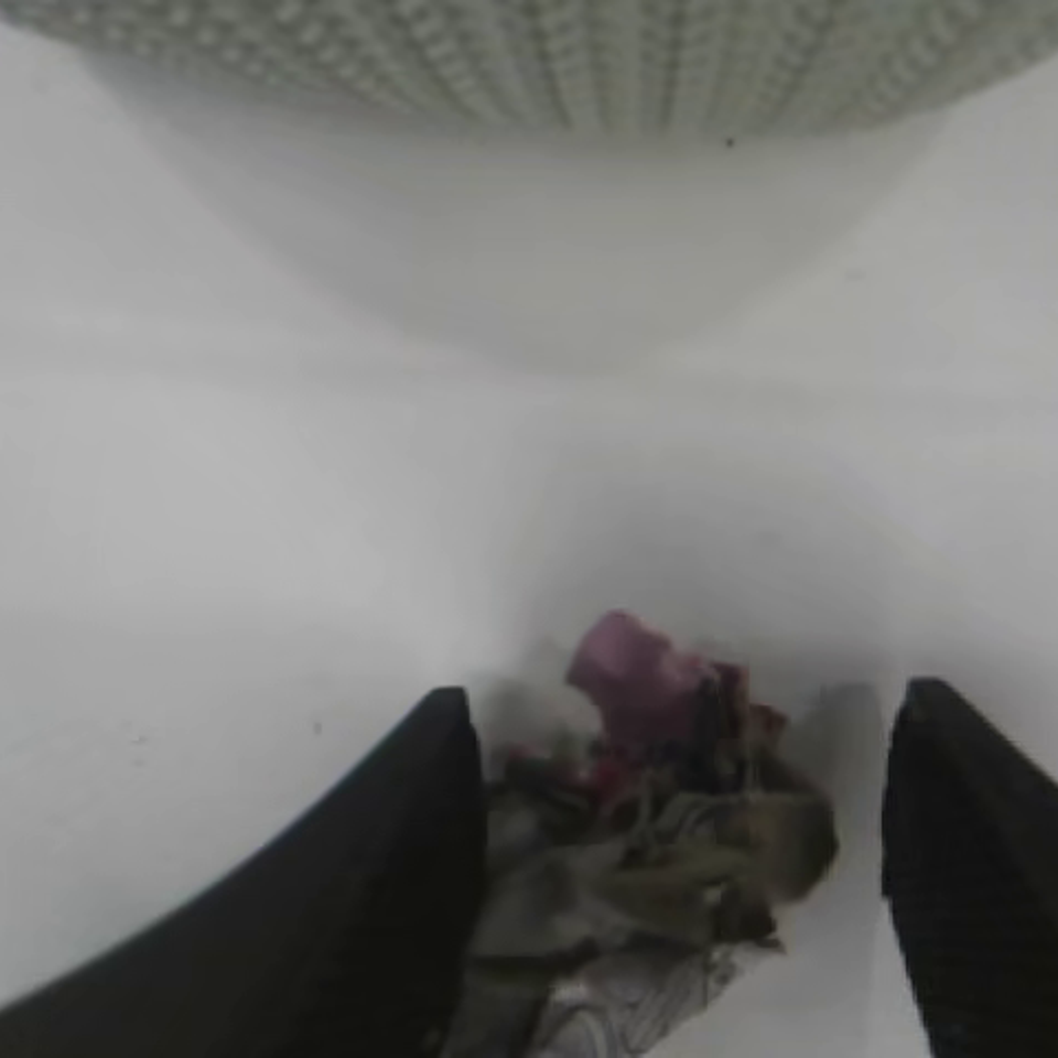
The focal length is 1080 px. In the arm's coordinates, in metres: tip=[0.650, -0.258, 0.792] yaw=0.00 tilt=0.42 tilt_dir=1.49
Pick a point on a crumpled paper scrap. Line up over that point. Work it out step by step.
Crumpled paper scrap: at (640, 849)
Where the gripper would land: (679, 712)
Error right in the picture ≈ -0.004 m
Error up in the picture ≈ -0.013 m
Picture right, in the arm's axes = (cos(yaw), sin(yaw)) = (cos(0.00), sin(0.00)) = (1.000, 0.000)
Picture up, in the arm's axes = (-sin(yaw), cos(yaw)) = (0.000, 1.000)
Move = error right × picture right + error up × picture up = -0.004 × (1.000, 0.000) + (-0.013) × (0.000, 1.000) = (-0.004, -0.013) m
New position = tip + move = (0.650, -0.258) + (-0.004, -0.013) = (0.646, -0.271) m
Distance to move = √((-0.004)² + (-0.013)²) = 0.014 m
Lined up before the move (within 0.02 m)? 0.014 < 0.02, so yes
